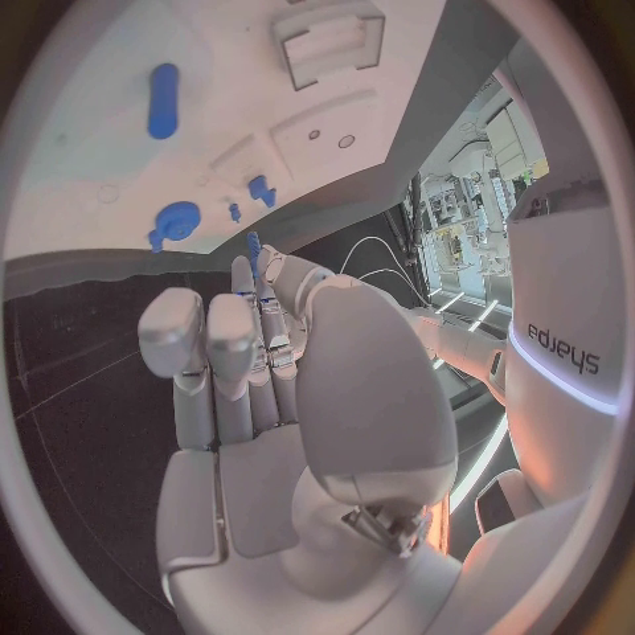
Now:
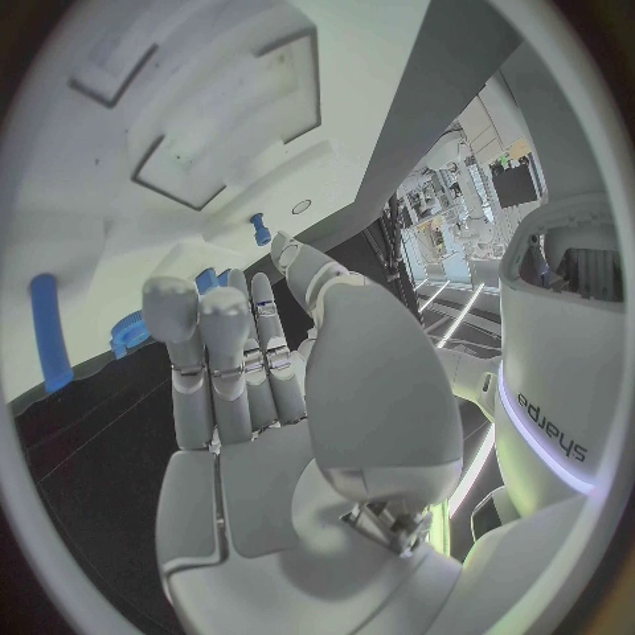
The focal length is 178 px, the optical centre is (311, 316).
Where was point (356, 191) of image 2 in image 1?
[387, 150]
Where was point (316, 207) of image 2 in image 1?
[357, 148]
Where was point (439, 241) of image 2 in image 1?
[457, 250]
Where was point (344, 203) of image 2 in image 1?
[376, 160]
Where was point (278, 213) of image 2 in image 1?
[328, 141]
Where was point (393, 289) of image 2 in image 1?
[410, 274]
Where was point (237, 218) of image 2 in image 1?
[301, 129]
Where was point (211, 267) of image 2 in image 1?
[263, 176]
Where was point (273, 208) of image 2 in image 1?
[327, 132]
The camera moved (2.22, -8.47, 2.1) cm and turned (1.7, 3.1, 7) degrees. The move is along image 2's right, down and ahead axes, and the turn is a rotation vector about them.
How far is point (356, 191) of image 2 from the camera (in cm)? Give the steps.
Same point in image 1: (387, 150)
Lens distortion: too large to triangulate
Depth by eye ~ 22.5 cm
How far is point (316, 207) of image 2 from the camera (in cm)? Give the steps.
Same point in image 1: (357, 148)
Lens distortion: too large to triangulate
Depth by eye ~ 20.1 cm
